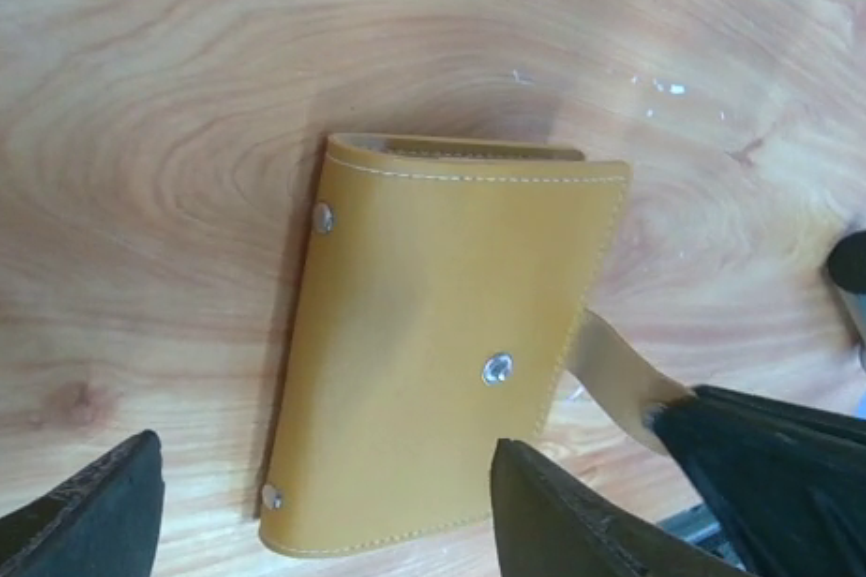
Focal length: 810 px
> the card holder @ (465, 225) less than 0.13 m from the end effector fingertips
yes
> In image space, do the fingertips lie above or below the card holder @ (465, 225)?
below
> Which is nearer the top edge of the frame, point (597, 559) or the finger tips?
the finger tips
